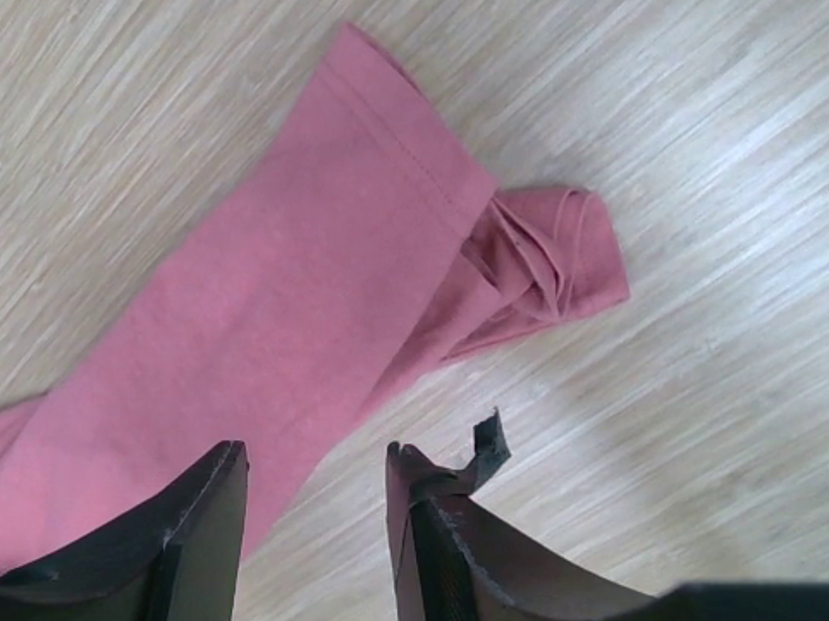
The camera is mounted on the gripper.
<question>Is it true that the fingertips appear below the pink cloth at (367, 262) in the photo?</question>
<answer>Yes.</answer>
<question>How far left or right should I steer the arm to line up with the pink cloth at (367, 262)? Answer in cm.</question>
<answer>1.6cm to the right.</answer>
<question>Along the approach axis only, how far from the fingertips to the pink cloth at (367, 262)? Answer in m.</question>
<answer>About 0.097m.</answer>
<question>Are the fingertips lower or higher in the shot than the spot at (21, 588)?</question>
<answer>Higher.</answer>
